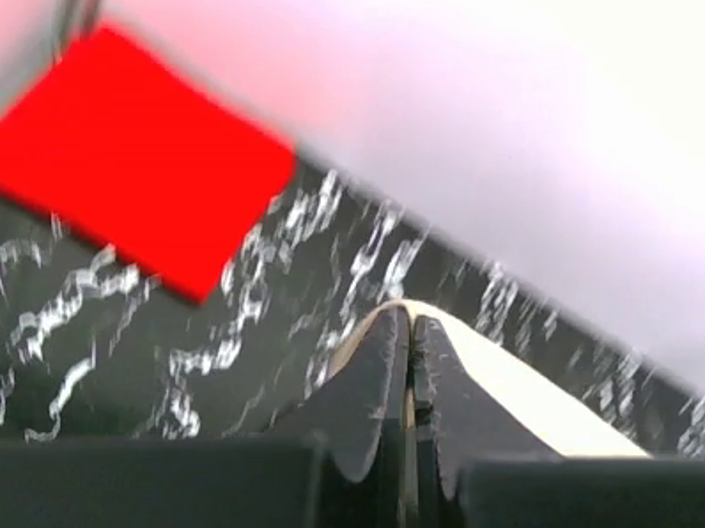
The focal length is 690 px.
Of the pair the spot at pixel (319, 73) and the spot at pixel (542, 289), the one farther out is the spot at pixel (542, 289).
As for the spot at pixel (564, 383) and the spot at pixel (330, 71), the farther away is the spot at pixel (564, 383).
The range from the camera to the spot at pixel (277, 348) is 0.658 meters.
From the look of it, the spot at pixel (215, 349) is 0.630 meters from the camera.
Going straight from the spot at pixel (564, 383) to the spot at pixel (215, 349) covers 0.421 meters.
